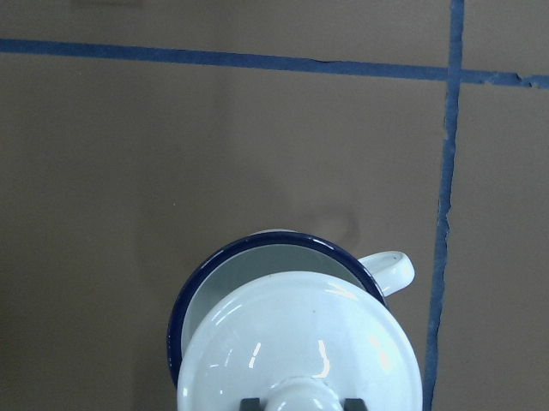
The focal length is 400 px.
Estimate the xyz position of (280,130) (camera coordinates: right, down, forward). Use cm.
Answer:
(0.4, -5.6, 29.2)

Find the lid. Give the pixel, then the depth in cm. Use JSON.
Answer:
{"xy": [301, 350], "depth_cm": 14.7}

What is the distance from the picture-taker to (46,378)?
29.6 cm

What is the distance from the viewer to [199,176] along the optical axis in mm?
293

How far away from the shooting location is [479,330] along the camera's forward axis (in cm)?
30.0

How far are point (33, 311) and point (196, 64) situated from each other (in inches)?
8.61

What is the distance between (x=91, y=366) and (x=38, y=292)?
0.068 metres

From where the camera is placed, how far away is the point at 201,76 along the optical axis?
29.0cm

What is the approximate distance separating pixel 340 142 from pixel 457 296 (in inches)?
5.73

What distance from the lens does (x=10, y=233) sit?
29.2 centimetres

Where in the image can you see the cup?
(258,257)

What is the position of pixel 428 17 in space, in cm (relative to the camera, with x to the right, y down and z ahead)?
(11.2, -13.9, 29.0)

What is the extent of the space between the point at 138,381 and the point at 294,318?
0.671ft

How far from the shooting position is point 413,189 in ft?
0.967

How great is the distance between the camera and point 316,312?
0.150 metres

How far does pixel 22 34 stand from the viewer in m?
0.288
